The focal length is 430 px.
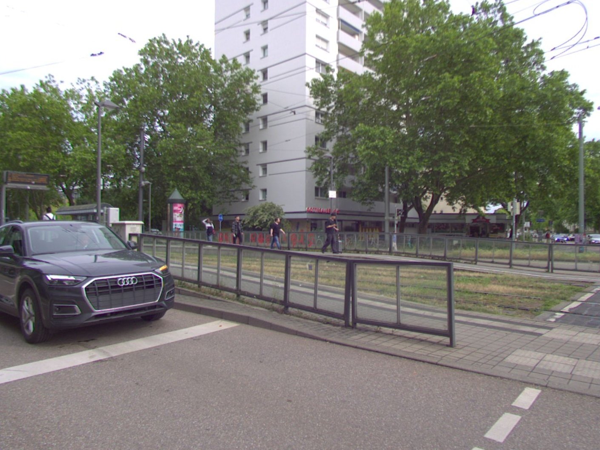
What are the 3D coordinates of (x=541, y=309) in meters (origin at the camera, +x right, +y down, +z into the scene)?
(4.57, 1.55, 7.97)

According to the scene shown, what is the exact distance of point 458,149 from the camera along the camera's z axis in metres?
34.9

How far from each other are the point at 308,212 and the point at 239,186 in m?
11.4

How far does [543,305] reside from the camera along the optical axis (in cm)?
826

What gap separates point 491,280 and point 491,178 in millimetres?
32587

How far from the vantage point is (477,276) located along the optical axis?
43.0 ft

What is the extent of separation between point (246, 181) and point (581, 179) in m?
32.5

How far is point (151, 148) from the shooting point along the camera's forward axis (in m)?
48.7

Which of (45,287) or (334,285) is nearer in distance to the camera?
(45,287)

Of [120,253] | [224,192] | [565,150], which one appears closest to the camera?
[120,253]

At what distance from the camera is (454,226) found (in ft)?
204

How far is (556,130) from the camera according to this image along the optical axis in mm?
36725

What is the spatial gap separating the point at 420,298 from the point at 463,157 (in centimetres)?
2482

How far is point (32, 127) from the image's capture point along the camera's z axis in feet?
150

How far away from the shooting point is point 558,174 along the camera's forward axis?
1291 inches

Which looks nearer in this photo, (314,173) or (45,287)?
(45,287)

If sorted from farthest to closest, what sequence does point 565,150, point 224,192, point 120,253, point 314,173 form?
point 224,192
point 314,173
point 565,150
point 120,253

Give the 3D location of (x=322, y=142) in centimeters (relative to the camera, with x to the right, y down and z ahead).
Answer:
(218, -779, 4108)

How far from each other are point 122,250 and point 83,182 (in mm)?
43098

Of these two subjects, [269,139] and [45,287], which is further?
[269,139]

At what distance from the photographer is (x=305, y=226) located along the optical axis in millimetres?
45349

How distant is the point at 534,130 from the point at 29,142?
49.1 m

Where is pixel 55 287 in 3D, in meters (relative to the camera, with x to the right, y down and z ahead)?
(-3.10, 0.76, 5.45)
